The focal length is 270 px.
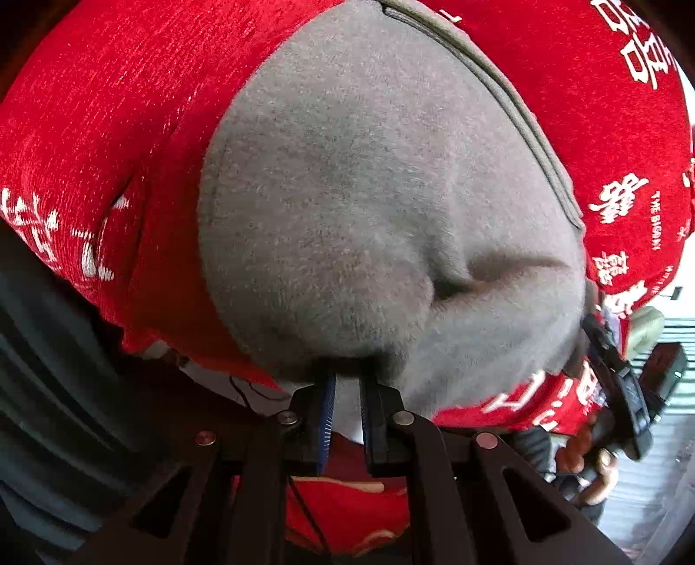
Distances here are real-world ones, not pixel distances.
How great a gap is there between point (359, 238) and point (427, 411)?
0.117 meters

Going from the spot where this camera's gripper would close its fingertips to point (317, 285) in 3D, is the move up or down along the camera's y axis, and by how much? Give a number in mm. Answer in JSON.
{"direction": "up", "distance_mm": 38}

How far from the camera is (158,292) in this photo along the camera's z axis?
77mm

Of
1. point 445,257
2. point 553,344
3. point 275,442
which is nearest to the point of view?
point 275,442

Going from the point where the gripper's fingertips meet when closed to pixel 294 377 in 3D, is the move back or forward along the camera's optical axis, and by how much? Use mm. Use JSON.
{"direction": "back", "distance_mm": 28}

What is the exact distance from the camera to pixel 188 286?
80 mm

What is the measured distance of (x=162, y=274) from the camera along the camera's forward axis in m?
0.075

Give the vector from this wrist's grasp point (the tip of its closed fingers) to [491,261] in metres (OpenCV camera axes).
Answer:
(0.078, -0.054, 0.001)

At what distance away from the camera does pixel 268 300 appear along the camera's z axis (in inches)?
3.29

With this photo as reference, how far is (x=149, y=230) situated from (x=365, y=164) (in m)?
0.075

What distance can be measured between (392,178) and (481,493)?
0.098m

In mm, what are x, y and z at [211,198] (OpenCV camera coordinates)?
(-42, -30, 71)

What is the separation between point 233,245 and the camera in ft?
0.251

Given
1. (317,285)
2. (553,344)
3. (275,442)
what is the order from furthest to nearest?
(553,344), (317,285), (275,442)

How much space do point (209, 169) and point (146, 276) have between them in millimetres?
42

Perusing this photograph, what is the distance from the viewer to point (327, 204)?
8.2 cm

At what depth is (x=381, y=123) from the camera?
7.9cm

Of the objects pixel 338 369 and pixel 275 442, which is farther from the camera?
pixel 338 369

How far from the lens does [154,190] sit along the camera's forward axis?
65 millimetres

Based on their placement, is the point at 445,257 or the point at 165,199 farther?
the point at 445,257

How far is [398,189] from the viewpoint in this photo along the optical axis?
0.289ft

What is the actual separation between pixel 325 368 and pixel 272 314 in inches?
1.17

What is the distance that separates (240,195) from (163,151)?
34 mm

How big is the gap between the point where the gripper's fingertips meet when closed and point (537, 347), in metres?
0.140

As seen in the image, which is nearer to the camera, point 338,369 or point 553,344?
point 338,369

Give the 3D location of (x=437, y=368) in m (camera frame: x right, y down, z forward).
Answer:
(0.045, 0.036, 0.128)

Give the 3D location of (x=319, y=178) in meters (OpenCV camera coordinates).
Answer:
(-0.010, -0.037, 0.079)
